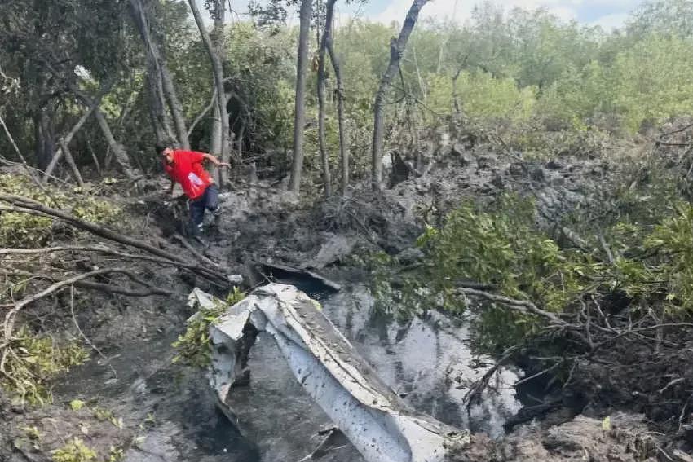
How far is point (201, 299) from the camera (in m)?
5.342
